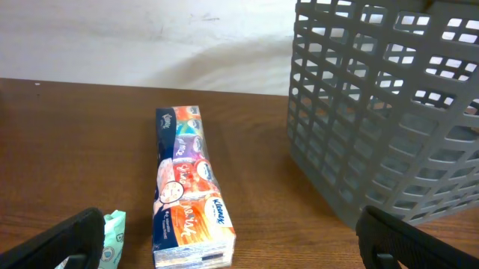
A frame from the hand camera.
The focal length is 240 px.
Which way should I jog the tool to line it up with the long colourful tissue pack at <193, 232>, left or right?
Left
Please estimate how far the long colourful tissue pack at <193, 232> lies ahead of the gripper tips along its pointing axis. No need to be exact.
0.09 metres
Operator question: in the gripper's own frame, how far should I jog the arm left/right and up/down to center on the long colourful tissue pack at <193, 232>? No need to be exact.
0.04 metres to the left and 0.10 metres down
